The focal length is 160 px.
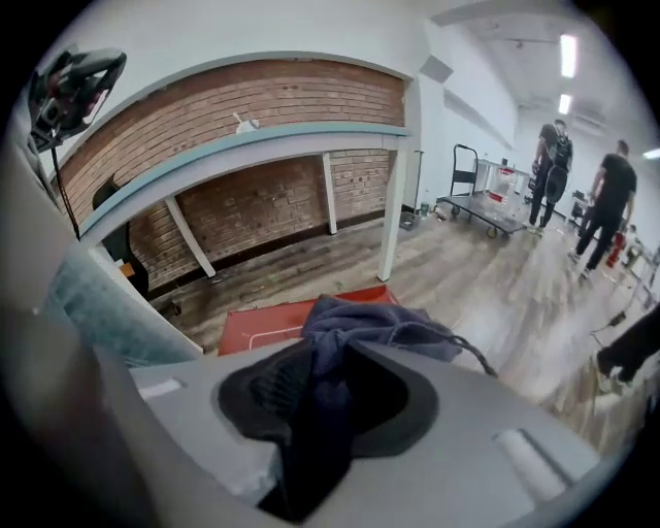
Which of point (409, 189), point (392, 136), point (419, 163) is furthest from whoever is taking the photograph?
point (409, 189)

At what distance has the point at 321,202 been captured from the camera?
128.2 centimetres

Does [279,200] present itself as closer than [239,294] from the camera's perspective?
No

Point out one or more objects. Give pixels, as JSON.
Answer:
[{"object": "flat red box", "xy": [262, 324]}, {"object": "dark blue cloth", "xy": [381, 324]}]

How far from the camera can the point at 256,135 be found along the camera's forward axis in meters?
0.277

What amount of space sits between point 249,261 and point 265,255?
14.9 centimetres

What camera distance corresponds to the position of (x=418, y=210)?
152.0 centimetres

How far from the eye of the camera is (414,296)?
2.596 ft

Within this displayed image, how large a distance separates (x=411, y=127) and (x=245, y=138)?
165.5cm

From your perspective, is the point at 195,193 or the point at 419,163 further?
the point at 419,163

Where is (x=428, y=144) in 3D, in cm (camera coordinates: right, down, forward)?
(95.0, -116.4, 115.7)

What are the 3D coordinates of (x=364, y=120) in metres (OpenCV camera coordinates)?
(0.279, -1.210, 1.021)

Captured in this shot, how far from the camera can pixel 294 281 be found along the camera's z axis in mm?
993

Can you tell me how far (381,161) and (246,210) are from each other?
50.61 inches

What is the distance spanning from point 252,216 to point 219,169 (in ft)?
2.830

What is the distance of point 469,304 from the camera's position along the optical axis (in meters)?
0.681

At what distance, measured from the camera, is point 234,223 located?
1.045 metres

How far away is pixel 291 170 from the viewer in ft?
3.396
